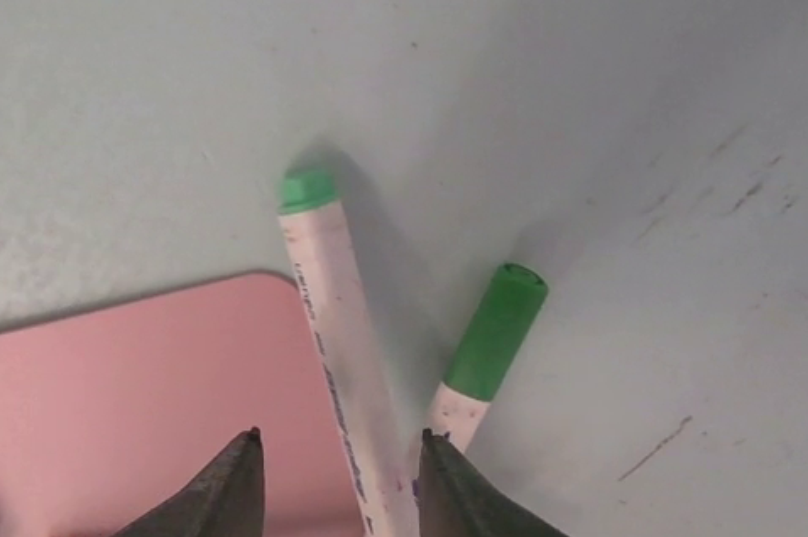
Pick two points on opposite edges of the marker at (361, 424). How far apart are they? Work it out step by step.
True size ≈ 1.2 cm
Edges: (338, 431), (392, 417)
Size in pixels = √((392 - 338)² + (431 - 417)²) = 56 px
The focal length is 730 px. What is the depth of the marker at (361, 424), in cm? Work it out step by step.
Distance from the camera = focal length · true size / size in pixels = 730 · 1.2 / 56 = 15.6 cm
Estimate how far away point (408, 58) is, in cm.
13.9
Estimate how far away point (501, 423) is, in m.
0.19
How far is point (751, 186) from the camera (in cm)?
15.6
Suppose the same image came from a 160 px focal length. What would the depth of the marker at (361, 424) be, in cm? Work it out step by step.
Distance from the camera = focal length · true size / size in pixels = 160 · 1.2 / 56 = 3.4 cm
